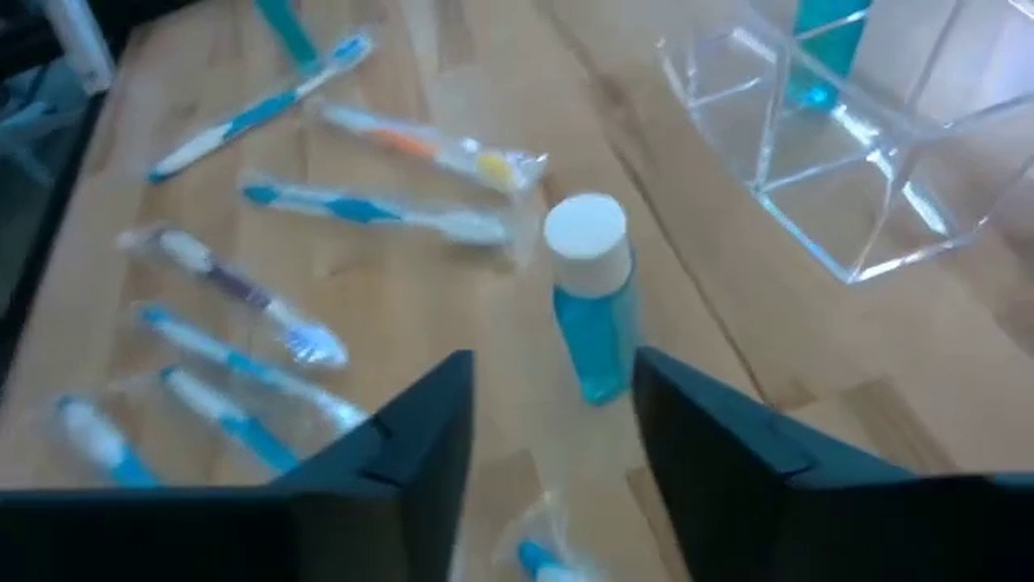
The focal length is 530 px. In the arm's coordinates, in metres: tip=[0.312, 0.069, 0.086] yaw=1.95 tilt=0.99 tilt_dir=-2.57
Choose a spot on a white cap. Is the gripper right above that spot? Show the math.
White cap: pixel (587, 223)
Where the gripper would land: (623, 490)
Error right in the picture ≈ 0.007 m (measured in the arm's xy plane; from this camera angle, the point appears left of the landing spot)
Error up in the picture ≈ 0.046 m
Picture right, in the arm's axes = (cos(yaw), sin(yaw)) = (cos(1.95), sin(1.95)) = (-0.370, 0.929)
Picture up, in the arm's axes = (-sin(yaw), cos(yaw)) = (-0.929, -0.370)
Move = error right · picture right + error up · picture up = 0.007 · (-0.370, 0.929) + 0.046 · (-0.929, -0.370) = (-0.045, -0.011) m
New position = tip + move = (0.312, 0.069) + (-0.045, -0.011) = (0.267, 0.058) m
Distance to move = √((-0.045)² + (-0.011)²) = 0.046 m
Lined up (within 0.02 m)? 0.046 ≥ 0.02, so no
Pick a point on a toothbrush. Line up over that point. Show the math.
Toothbrush: pixel (353, 49)
Where the gripper would land: (623, 490)
Error right in the picture ≈ -0.156 m
Error up in the picture ≈ 0.312 m
Picture right, in the arm's axes = (cos(yaw), sin(yaw)) = (cos(1.95), sin(1.95)) = (-0.370, 0.929)
Picture up, in the arm's axes = (-sin(yaw), cos(yaw)) = (-0.929, -0.370)
Move = error right · picture right + error up · picture up = -0.156 · (-0.370, 0.929) + 0.312 · (-0.929, -0.370) = (-0.232, -0.260) m
New position = tip + move = (0.312, 0.069) + (-0.232, -0.260) = (0.080, -0.191) m
Distance to move = √((-0.232)² + (-0.260)²) = 0.348 m
Lined up already (within 0.02 m)? 0.348 ≥ 0.02, so no
